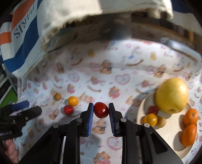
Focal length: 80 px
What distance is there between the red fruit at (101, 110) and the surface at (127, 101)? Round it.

Around 11cm

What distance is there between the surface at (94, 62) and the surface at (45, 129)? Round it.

Around 21cm

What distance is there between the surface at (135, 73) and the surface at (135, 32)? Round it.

Around 15cm

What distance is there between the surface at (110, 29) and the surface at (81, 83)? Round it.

Around 16cm

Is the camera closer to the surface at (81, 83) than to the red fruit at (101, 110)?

Nope

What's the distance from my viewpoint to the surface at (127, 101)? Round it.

Around 19cm

